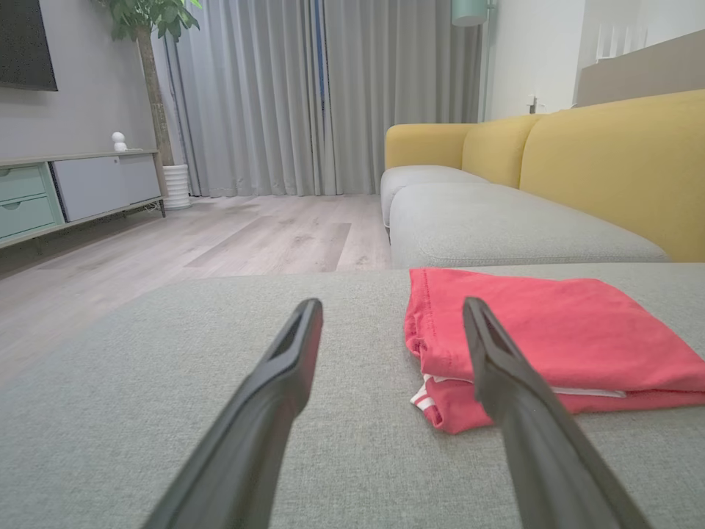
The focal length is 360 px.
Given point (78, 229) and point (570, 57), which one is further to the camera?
point (78, 229)

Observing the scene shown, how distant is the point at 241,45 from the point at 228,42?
123 mm

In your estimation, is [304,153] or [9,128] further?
[304,153]

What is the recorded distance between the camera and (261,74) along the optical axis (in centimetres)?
353.9

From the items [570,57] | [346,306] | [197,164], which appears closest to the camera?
[346,306]

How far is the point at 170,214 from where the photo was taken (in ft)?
9.941

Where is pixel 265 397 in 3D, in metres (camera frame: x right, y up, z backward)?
(-0.017, -0.026, -0.072)

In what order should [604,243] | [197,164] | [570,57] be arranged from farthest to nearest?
[197,164], [570,57], [604,243]

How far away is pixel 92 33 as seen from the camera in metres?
2.631

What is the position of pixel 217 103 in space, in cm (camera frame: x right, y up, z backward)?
(-130.1, 156.0, -365.4)

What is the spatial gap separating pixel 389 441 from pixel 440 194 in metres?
1.077

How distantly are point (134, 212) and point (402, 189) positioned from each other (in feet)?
8.146

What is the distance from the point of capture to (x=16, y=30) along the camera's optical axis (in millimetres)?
1981

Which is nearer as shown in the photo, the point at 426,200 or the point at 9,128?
the point at 426,200

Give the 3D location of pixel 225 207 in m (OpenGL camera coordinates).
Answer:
(-1.095, 0.492, -3.254)

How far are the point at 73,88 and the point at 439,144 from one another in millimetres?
2496

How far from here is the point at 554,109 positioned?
1.901 metres

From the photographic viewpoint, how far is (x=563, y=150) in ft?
4.047

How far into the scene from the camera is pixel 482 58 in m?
3.297

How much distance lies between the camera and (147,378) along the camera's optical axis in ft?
0.986

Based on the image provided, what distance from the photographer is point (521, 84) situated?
2.380m

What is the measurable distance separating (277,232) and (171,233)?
670 mm

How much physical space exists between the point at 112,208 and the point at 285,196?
1.683 metres
